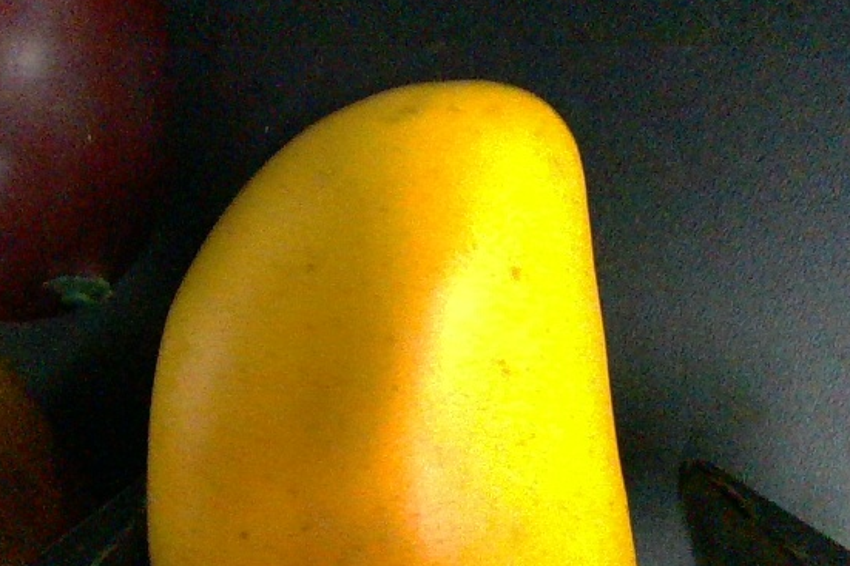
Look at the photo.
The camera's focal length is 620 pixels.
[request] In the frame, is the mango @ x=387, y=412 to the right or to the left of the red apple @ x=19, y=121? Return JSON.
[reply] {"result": "right"}
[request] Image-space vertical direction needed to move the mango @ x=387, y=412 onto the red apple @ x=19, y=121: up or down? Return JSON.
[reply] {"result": "up"}
